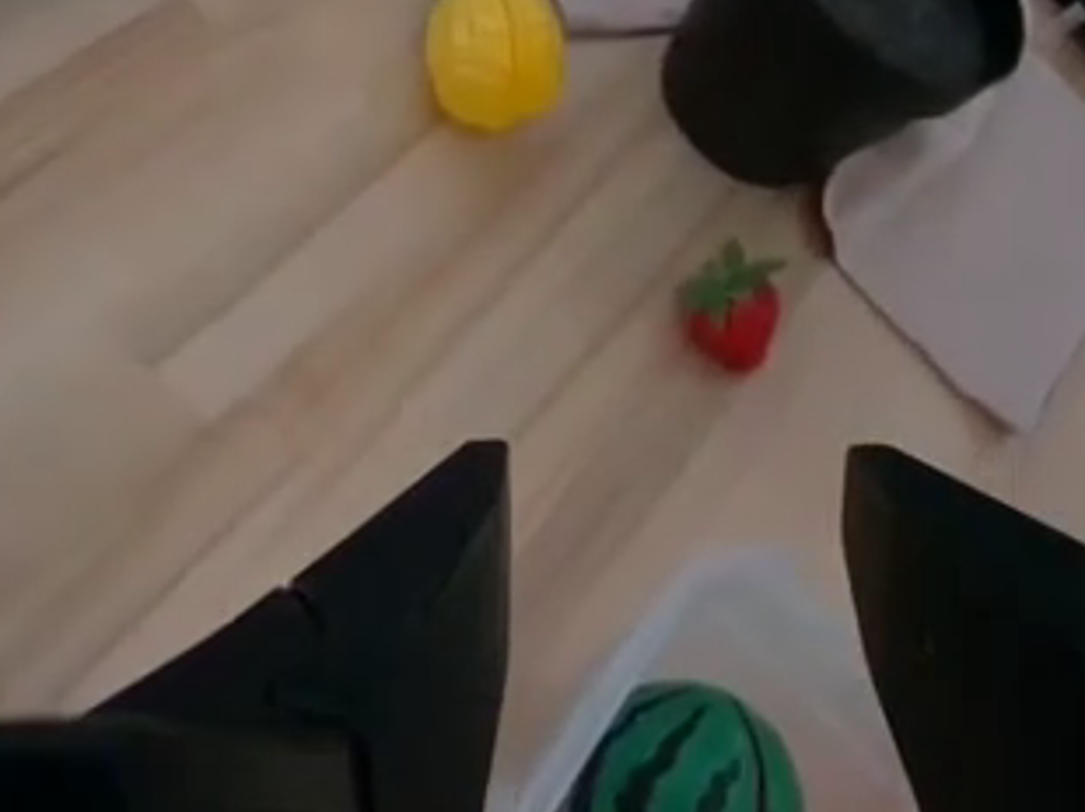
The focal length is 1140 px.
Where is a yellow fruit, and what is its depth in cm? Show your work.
Pixel: (495, 33)
Opposite edges: (428, 40), (561, 40)
Span in the image = 561 - 428 = 133 px
Real span ~ 4.6 cm
Distance = focal length * real span / span in the image = 1140 * 4.6 / 133 = 39.4 cm
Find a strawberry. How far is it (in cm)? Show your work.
Pixel: (729, 302)
Opposite edges: (709, 354), (751, 261)
Span in the image = sqrt((751 - 709)**2 + (354 - 261)**2) = 102 px
Real span ~ 3.7 cm
Distance = focal length * real span / span in the image = 1140 * 3.7 / 102 = 41.4 cm
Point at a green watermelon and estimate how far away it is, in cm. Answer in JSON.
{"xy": [684, 796], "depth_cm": 27.3}
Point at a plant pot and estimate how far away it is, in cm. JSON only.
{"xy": [817, 57], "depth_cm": 38.6}
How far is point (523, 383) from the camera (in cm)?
37.3
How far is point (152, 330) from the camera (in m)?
0.326
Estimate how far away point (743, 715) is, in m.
0.289
